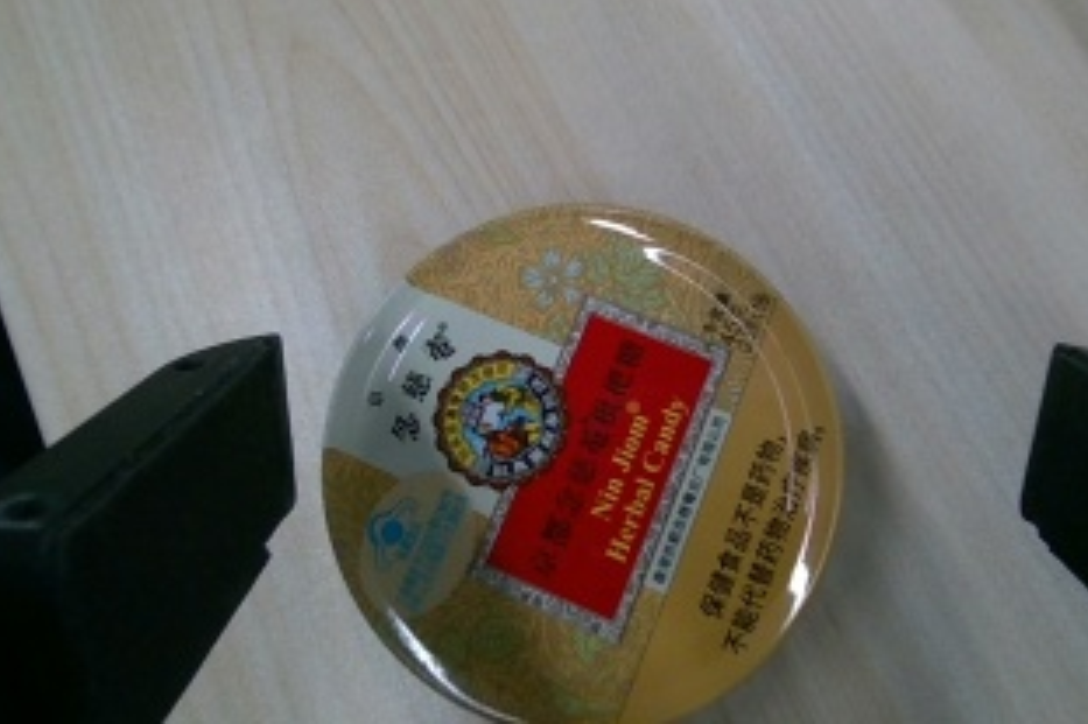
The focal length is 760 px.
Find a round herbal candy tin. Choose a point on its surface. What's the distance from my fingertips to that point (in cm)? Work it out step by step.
Where the fingertips would meet: at (639, 348), depth ≈ 11.2 cm
Round herbal candy tin: at (582, 449), depth ≈ 10.1 cm
Ahead = object depth - fingertip depth = 10.1 - 11.2 = -1.1 cm
Right of the fingertips ≈ -0.8 cm
Down from the fingertips ≈ 1.3 cm
Distance = √(ahead² + right² + down²) = √((-1.1)² + (-0.8)² + 1.3²) = 1.9 cm
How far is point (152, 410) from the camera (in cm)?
6.8
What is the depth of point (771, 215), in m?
0.130
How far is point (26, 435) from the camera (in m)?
0.201
